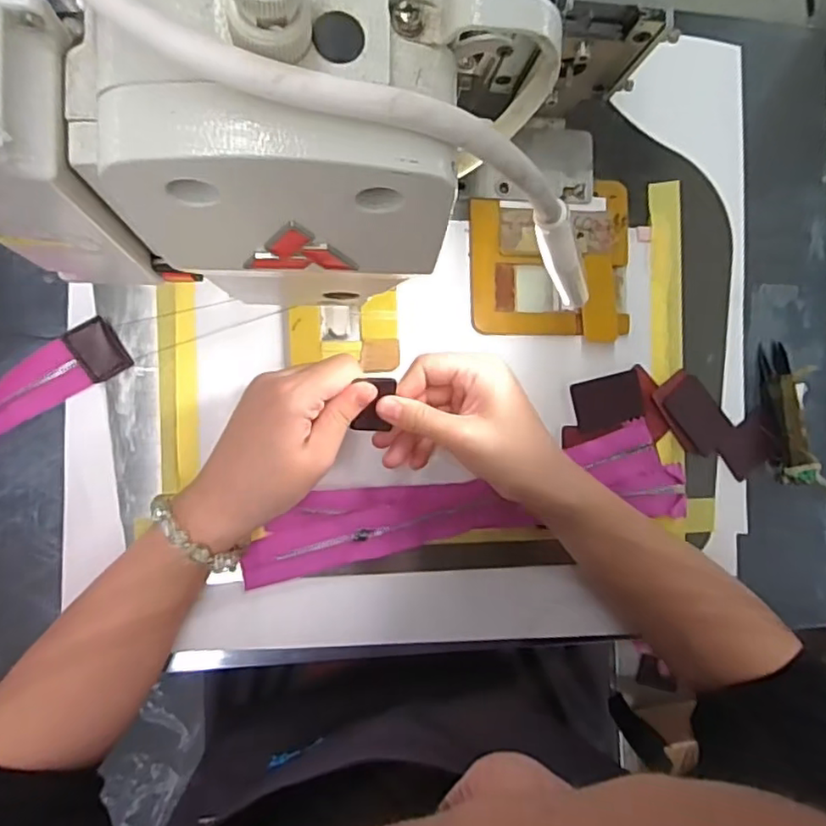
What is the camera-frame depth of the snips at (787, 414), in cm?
45.4
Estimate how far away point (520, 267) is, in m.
0.421
